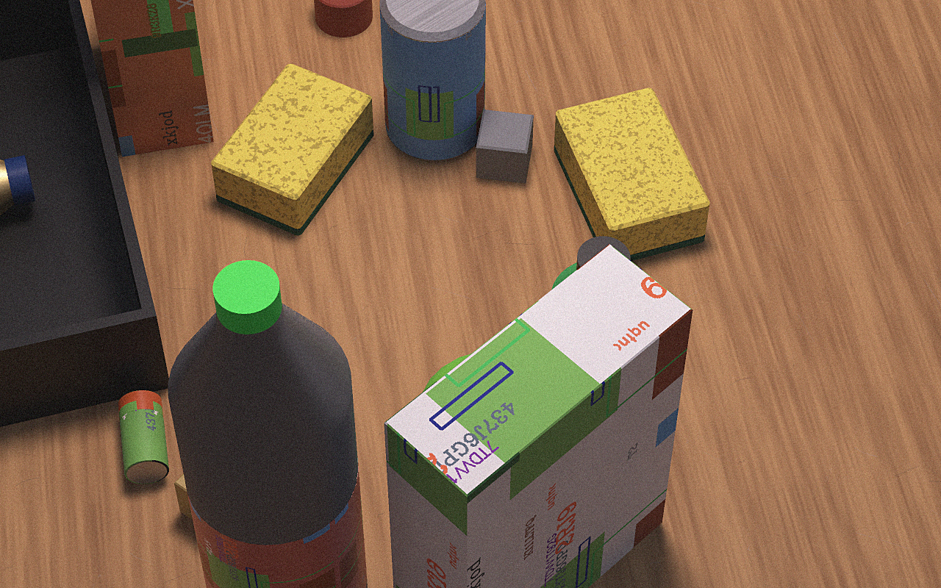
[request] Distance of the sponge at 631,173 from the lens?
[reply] 1.36 metres.
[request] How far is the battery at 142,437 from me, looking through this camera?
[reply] 1.26 metres.
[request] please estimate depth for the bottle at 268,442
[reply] 1.00 metres.
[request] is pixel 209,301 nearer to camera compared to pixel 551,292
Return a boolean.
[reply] False
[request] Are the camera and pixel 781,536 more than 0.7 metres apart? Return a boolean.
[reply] True
